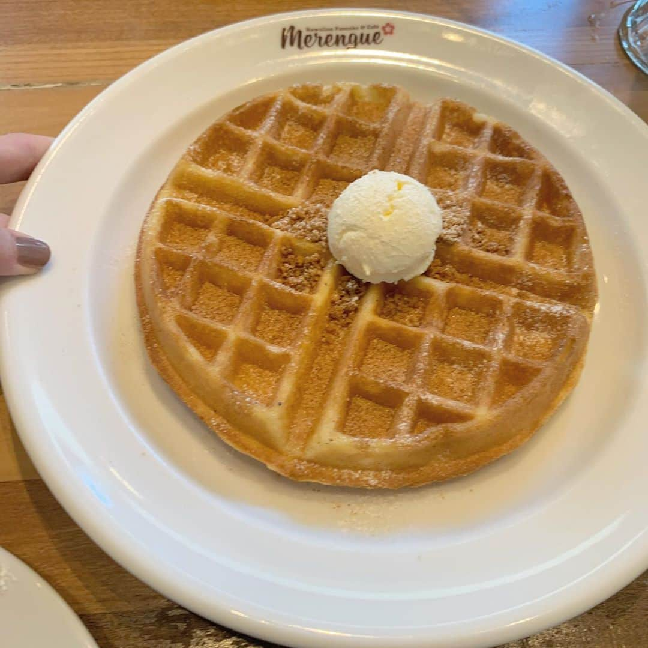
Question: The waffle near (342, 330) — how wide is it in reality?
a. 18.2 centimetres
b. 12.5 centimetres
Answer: a

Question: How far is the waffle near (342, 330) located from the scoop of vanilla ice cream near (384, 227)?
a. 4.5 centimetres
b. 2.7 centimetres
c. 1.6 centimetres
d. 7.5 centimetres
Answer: a

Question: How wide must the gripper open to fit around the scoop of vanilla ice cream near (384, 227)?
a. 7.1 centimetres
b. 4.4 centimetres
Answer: b

